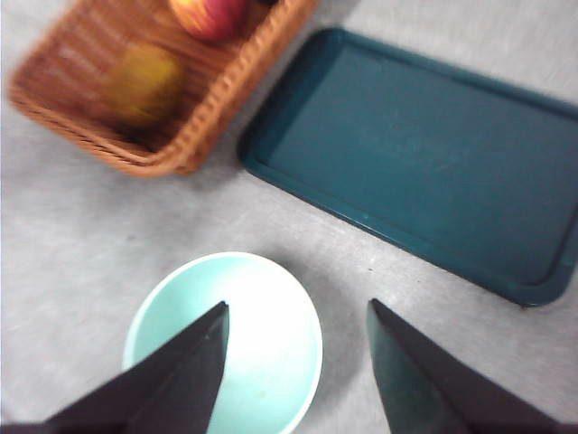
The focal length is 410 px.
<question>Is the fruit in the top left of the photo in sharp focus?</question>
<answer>No, the fruit there looks blurry.</answer>
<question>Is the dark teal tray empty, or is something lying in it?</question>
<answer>The dark teal tray is empty.</answer>
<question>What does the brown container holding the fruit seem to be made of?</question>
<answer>Woven wicker or a similar material</answer>
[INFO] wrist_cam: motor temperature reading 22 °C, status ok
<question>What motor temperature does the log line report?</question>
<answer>The log line reports a motor temperature of 22 °C.</answer>
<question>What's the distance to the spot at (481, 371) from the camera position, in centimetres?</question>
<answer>26.4</answer>
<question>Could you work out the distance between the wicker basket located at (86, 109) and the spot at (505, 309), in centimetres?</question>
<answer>39.2</answer>
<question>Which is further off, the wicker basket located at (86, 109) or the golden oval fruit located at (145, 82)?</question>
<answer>wicker basket</answer>
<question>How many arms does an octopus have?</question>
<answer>An octopus has eight arms.</answer>
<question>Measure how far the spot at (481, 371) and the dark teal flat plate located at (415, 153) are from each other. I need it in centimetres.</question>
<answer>16.4</answer>
